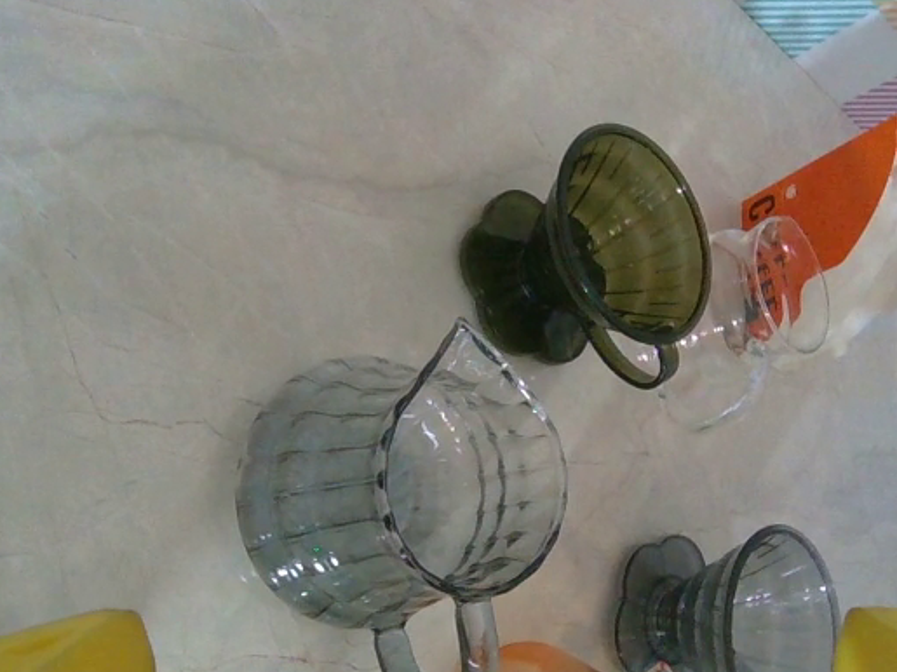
If only the right half of the picture were blacked out, would the smoke-grey dripper at pixel [758, 620] be mostly blacked out too? Yes.
Seen from the camera, would moving rightward make the gripper's sideways miss of the smoke-grey dripper at pixel [758, 620] worse? No.
If a hook dragged the packet at pixel [845, 228] horizontally until it lined up with the picture's centre, would it move left or right? Left.
